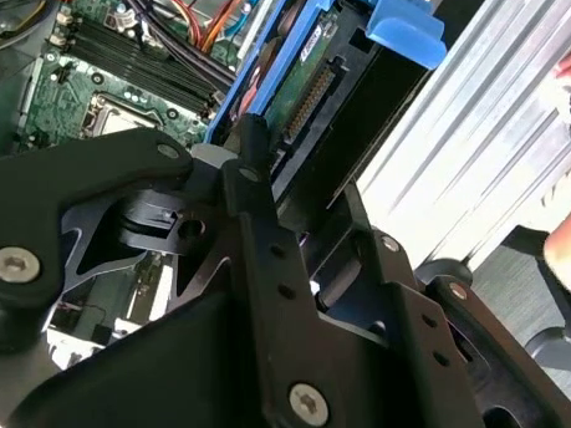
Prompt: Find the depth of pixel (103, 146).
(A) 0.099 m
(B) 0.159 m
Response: A

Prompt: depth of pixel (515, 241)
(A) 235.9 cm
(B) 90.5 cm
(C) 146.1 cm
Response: B

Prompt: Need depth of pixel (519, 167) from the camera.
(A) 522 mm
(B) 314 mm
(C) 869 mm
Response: A

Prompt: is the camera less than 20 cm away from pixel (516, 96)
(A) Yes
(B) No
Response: B

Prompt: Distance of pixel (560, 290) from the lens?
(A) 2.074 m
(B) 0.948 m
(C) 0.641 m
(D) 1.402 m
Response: B

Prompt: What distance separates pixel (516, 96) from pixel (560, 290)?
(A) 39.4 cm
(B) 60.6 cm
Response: B

